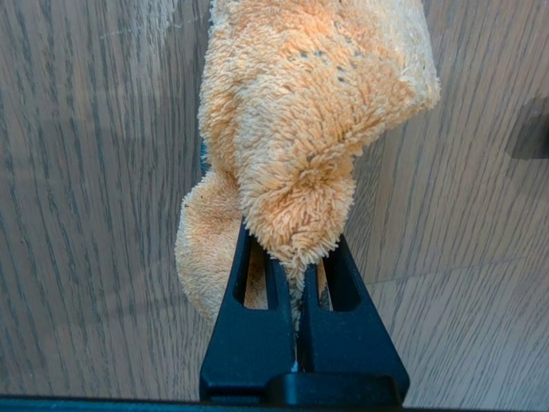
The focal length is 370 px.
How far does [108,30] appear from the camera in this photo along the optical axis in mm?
136

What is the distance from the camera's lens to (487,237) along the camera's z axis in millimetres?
264

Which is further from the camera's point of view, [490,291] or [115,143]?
[490,291]

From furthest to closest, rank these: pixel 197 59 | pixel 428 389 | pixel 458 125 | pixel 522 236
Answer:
pixel 428 389
pixel 522 236
pixel 458 125
pixel 197 59

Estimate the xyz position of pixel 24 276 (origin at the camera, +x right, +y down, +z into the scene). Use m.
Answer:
(-0.116, 0.033, 0.164)

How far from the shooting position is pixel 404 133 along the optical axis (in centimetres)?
20.3

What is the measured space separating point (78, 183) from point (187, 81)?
6.4 centimetres

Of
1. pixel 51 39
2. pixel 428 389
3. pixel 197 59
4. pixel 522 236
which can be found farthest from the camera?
pixel 428 389

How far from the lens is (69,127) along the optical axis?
145mm

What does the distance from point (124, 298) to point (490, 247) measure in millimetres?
248

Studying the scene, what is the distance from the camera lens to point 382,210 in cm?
22.1

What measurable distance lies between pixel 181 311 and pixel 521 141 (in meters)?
0.229

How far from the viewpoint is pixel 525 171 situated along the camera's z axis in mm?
249

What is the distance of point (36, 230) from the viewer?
157mm

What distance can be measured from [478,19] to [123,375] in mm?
269

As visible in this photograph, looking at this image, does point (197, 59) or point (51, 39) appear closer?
point (51, 39)

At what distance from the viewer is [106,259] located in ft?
0.568

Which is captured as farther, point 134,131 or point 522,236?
point 522,236

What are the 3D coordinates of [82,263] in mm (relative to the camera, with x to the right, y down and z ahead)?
(-92, 27, 170)

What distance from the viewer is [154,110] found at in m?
0.152

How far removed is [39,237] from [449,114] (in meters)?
0.217

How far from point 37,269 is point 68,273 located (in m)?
0.013

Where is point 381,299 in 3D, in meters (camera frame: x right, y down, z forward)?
(0.072, 0.064, 0.253)
